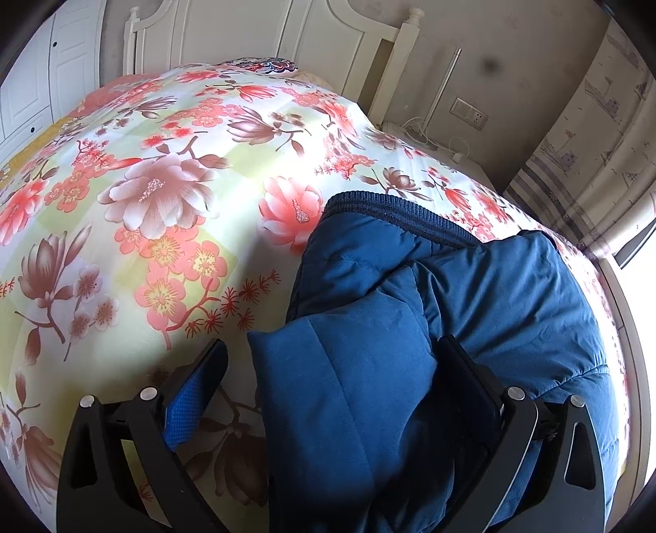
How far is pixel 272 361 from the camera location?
0.079 metres

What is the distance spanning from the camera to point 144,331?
98 millimetres

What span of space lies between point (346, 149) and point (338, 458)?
329 mm

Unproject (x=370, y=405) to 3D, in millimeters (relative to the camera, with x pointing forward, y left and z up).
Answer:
(74, -13, -44)

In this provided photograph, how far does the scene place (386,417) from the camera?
2.89 inches

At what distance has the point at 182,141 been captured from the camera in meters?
0.158

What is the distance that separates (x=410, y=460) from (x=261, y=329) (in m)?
0.112

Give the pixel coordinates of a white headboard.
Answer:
[245, 29]

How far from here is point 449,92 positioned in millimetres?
787

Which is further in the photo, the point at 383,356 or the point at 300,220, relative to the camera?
the point at 300,220

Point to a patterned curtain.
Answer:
(594, 143)

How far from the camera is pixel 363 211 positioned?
13.8cm

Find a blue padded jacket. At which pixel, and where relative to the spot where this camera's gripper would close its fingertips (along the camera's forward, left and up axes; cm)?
(471, 295), offset (-1.8, -7.1, 2.2)

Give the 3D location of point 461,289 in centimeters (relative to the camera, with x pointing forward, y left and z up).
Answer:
(11.4, -6.6, -0.9)

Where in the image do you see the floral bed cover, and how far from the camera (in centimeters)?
(163,184), 13.2 centimeters

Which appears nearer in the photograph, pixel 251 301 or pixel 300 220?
pixel 251 301

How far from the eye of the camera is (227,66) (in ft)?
1.023

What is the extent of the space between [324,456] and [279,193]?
182 millimetres

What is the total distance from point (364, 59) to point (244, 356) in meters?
1.101

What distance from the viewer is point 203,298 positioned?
128 millimetres

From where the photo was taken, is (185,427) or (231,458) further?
(231,458)
